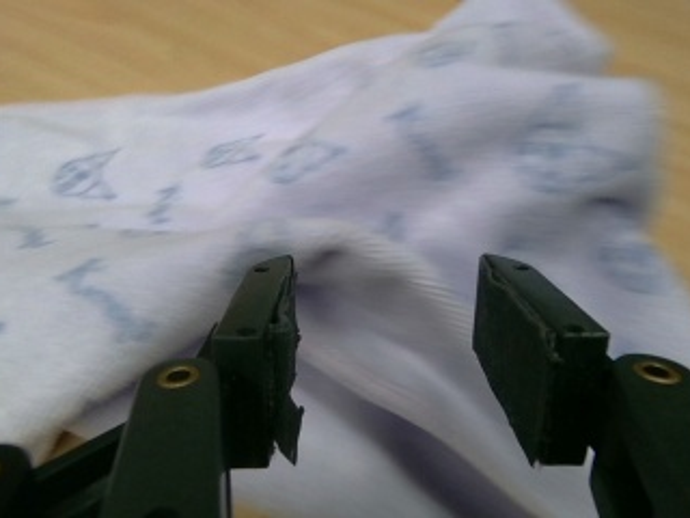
Prompt: Point [380, 432] vs point [438, 244]: is the first one nearer the camera? Yes or no?
Response: yes

Prompt: What's the additional depth of point [287, 35] compared with point [548, 303], in mm? A rough figure will do.
Response: Point [287, 35] sits 184 millimeters further back.

Prompt: Find the distance between point [111, 106] and the camera. Measure in mm. A rough figure will do.
Response: 222 millimeters or so.

Prompt: Find which of point [98, 421] and point [663, 158] lies farther from the camera.
Response: point [663, 158]

